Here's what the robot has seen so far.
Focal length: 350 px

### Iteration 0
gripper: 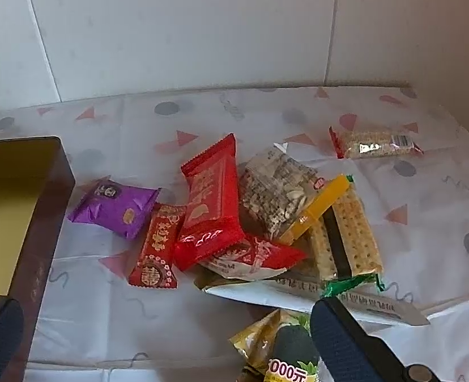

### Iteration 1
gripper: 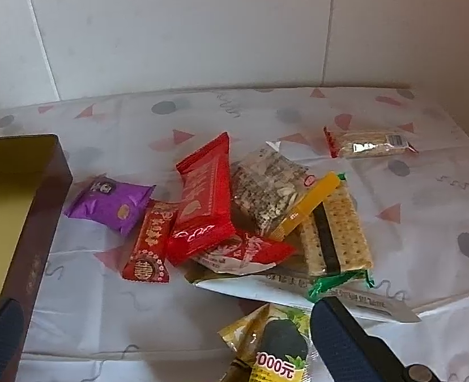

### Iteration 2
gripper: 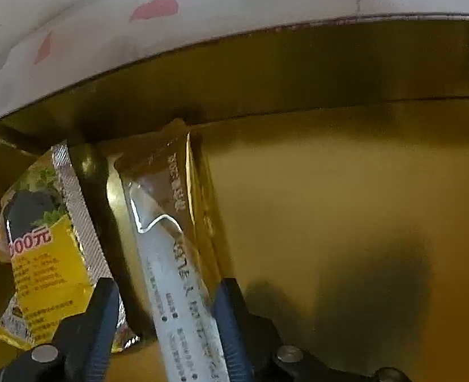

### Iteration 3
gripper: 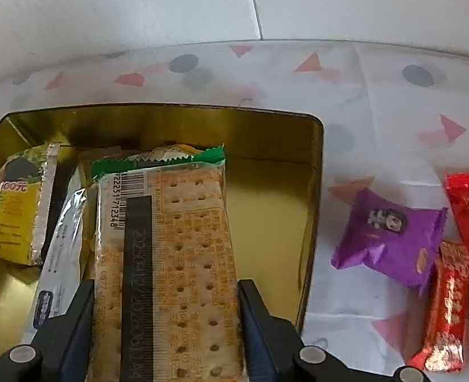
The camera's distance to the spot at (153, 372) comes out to 3 inches.
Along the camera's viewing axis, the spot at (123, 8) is 13 inches out.
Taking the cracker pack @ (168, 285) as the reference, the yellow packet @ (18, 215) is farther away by 5 inches.
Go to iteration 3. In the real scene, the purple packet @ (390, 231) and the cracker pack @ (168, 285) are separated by 5 inches, point to point.
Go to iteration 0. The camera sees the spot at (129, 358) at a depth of 8 inches.
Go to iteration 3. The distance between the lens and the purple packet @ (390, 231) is 7 inches.
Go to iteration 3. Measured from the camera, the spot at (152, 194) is 5 inches away.
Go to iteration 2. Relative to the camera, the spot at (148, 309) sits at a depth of 6 inches.
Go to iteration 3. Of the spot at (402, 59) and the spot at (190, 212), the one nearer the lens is the spot at (190, 212).
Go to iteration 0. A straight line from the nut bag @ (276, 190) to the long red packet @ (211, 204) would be 2 inches long.
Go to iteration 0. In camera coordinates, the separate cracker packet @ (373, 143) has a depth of 15 inches.
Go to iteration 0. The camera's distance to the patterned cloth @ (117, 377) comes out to 8 inches.
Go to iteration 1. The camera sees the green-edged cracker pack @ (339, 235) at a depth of 10 inches.
